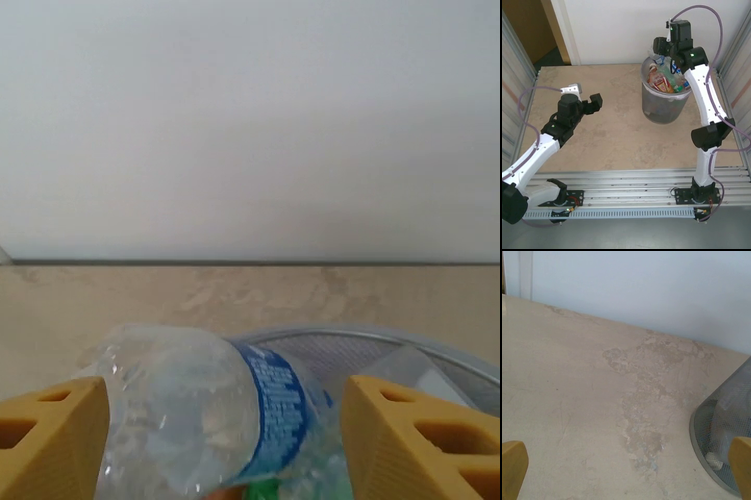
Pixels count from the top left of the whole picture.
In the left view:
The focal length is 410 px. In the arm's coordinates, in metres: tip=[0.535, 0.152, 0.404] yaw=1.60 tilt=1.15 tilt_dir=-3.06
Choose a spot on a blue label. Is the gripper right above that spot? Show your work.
Blue label: pixel (278, 410)
Spot straight below the gripper: (248, 452)
Gap right in the image ≈ 0.010 m
Gap up in the image ≈ 0.017 m
Image right, in the arm's axes = (cos(yaw), sin(yaw)) = (cos(1.60), sin(1.60)) = (-0.029, 1.000)
Image up, in the arm's axes = (-sin(yaw), cos(yaw)) = (-1.000, -0.029)
Move = gap right × image right + gap up × image up = 0.010 × (-0.029, 1.000) + 0.017 × (-1.000, -0.029) = (-0.017, 0.010) m
Target = tip + move = (0.535, 0.152) + (-0.017, 0.010) = (0.518, 0.162) m
Length of the move = √((-0.017)² + 0.010²) = 0.01972 m
Lined up (within 0.02 m)? 0.01972 < 0.02, so yes
